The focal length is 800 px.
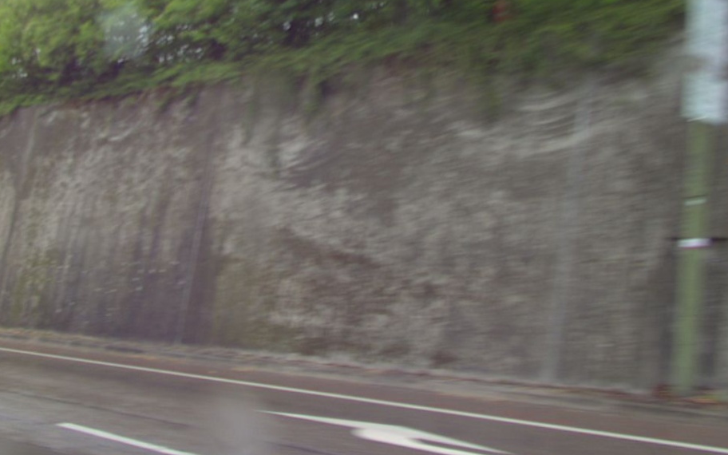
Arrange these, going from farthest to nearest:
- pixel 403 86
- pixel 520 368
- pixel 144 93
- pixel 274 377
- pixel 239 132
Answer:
pixel 144 93
pixel 239 132
pixel 403 86
pixel 274 377
pixel 520 368

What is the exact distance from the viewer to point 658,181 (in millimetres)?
9159

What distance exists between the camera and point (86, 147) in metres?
15.4

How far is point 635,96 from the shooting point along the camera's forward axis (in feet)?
31.3

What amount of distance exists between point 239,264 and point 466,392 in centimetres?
439

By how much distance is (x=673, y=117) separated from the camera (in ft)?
30.5

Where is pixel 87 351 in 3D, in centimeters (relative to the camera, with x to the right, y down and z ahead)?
(-469, 206, 1294)

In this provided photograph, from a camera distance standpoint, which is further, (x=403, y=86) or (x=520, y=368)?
(x=403, y=86)

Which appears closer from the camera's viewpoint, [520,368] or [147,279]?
[520,368]

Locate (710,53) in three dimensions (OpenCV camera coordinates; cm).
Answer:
(315, -156, 834)

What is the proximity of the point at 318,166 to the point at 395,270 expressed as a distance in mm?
2106

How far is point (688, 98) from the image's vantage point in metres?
9.23

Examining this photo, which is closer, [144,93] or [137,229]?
[137,229]

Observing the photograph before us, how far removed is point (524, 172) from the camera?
10.0m

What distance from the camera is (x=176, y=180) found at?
44.5 ft

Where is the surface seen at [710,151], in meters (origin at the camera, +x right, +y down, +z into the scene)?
(3.25, -0.70, 8.57)

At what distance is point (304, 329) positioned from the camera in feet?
36.6

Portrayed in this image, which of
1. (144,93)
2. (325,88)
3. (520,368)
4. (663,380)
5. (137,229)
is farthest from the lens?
(144,93)

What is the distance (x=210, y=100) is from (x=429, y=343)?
5.96 metres

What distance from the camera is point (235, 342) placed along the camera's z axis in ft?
38.7

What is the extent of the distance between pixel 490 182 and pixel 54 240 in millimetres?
9152

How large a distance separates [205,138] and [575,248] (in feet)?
21.5

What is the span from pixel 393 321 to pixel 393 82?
3289mm
